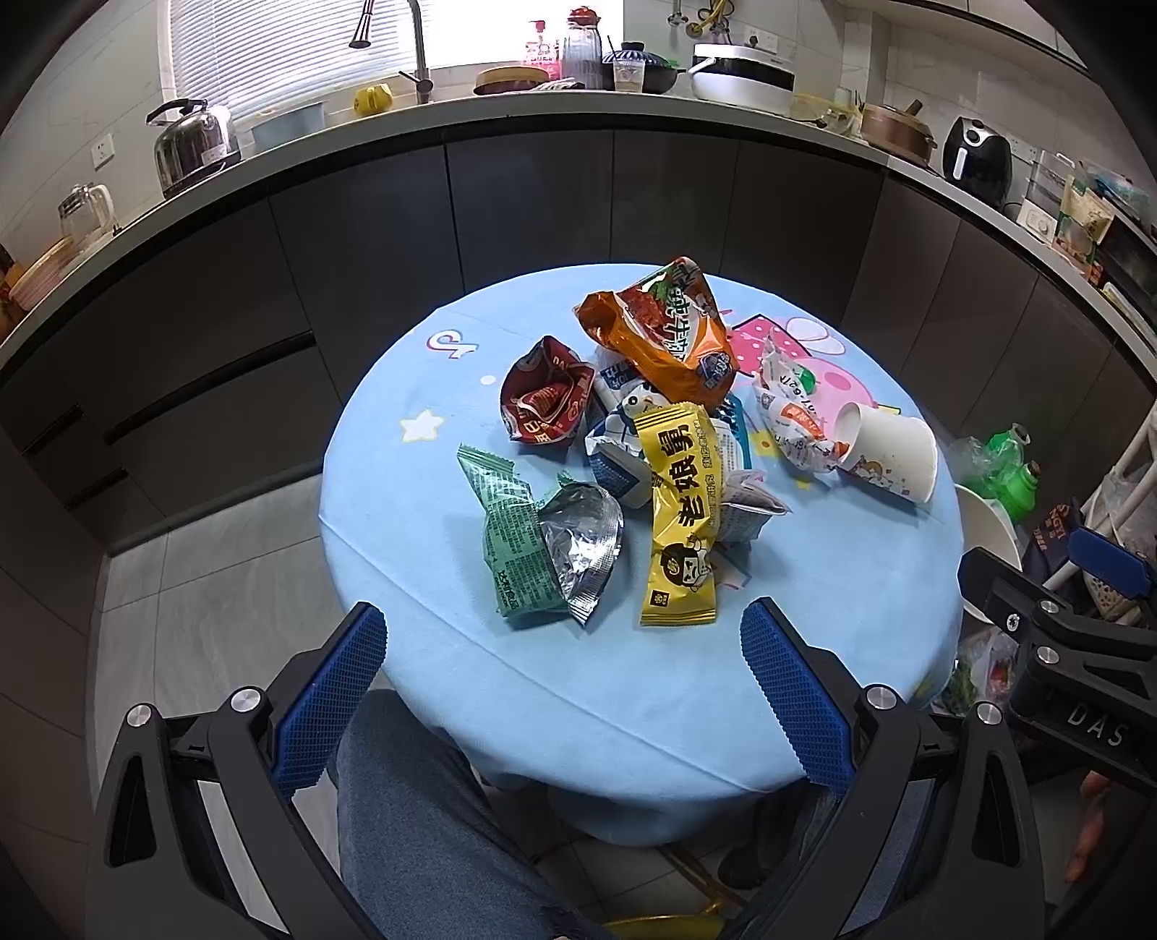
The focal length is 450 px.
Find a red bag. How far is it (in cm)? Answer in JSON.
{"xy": [547, 402], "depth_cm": 32.1}
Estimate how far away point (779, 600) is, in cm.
24.0
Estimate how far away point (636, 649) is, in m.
0.225
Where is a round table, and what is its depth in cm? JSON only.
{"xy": [449, 651], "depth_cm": 22.3}
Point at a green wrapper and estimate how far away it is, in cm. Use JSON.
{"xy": [515, 539], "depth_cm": 22.0}
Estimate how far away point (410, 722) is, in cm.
32.6
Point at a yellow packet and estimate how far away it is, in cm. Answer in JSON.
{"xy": [680, 514], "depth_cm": 23.2}
